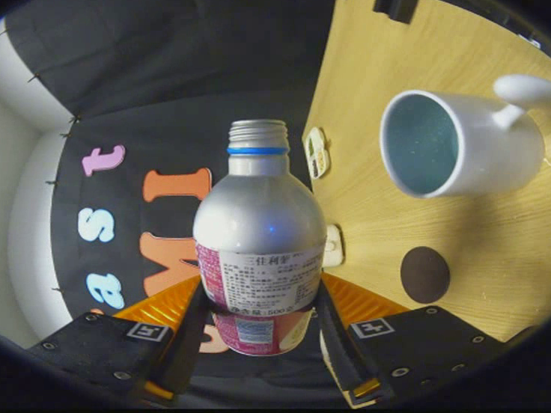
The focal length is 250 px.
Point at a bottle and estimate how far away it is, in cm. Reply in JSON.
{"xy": [259, 233], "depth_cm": 9.2}
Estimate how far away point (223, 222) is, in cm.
9.6
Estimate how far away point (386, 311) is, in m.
0.083
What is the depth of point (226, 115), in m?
0.946
